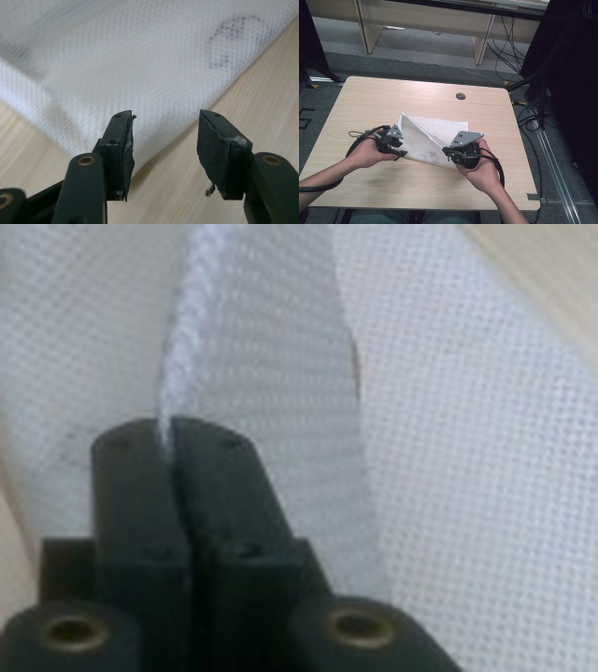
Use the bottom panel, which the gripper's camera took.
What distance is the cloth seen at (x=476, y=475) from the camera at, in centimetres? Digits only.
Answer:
30.5
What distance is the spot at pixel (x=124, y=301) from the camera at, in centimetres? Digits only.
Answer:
27.9
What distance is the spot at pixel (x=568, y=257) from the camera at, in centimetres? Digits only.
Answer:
37.8
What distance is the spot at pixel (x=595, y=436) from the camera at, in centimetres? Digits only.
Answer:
33.0
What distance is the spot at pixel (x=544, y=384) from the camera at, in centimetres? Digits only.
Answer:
33.4
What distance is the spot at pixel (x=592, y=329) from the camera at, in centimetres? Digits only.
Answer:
36.1
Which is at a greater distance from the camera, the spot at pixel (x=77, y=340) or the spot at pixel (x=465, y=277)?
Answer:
spot at pixel (x=465, y=277)
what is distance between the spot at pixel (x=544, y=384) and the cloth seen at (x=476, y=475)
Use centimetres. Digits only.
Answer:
5.1
